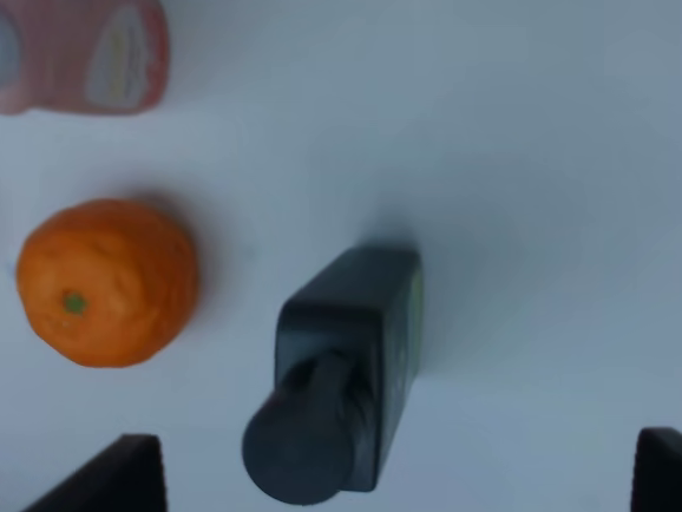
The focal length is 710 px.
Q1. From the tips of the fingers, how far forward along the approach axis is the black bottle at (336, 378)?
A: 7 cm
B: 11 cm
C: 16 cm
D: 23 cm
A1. A

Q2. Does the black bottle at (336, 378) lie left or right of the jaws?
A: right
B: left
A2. B

